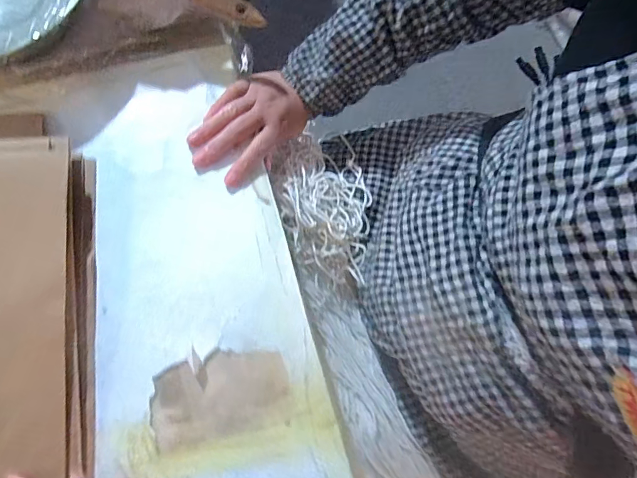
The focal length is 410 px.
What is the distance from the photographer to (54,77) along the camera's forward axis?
0.382 metres

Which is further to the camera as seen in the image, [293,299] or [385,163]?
[385,163]

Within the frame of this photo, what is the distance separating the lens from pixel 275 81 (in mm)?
426

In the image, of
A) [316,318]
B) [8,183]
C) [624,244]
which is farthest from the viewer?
[316,318]

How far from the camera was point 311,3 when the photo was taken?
53.20 inches

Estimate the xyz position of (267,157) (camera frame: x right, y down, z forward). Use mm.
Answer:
(-53, -82, 404)

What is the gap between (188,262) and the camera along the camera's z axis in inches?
14.71

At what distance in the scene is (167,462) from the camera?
1.118 ft

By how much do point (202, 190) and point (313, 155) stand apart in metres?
0.147

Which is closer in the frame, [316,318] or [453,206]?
[453,206]

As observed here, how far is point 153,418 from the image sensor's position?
1.127 feet

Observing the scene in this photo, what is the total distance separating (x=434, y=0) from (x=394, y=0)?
4.0 cm

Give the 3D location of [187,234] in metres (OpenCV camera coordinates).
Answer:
(-0.126, -0.005, 0.379)

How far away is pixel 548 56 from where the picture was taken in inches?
20.97

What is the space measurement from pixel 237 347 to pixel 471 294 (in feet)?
0.634

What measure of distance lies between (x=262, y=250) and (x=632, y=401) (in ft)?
0.870

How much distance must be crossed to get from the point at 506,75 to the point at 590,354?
44.3 centimetres

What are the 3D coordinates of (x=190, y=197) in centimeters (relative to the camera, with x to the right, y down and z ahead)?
(-12.6, -4.0, 38.5)

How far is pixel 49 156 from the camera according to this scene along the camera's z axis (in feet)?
1.105

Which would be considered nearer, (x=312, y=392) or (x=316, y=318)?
(x=312, y=392)

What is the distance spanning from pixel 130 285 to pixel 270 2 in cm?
127.1

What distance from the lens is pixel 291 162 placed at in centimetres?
46.1

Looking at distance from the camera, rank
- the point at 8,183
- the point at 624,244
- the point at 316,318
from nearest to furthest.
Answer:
the point at 624,244 < the point at 8,183 < the point at 316,318
